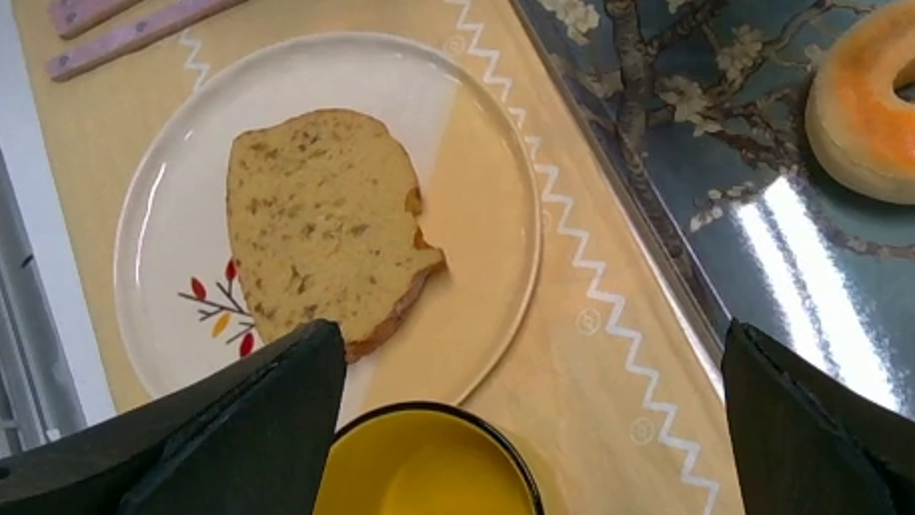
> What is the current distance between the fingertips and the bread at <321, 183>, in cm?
22.7 cm
